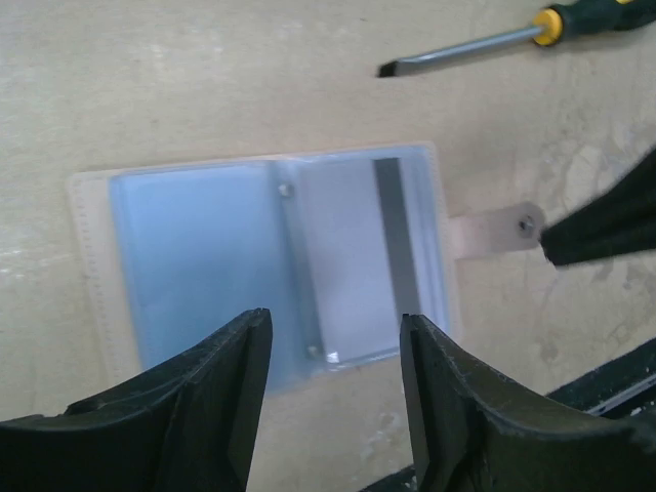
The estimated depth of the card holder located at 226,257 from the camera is 18 cm.
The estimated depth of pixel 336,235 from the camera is 19 cm.
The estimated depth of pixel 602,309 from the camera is 26 cm.
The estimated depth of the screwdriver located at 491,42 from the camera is 22 cm.
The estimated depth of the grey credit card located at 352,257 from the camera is 19 cm.
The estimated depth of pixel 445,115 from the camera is 22 cm.
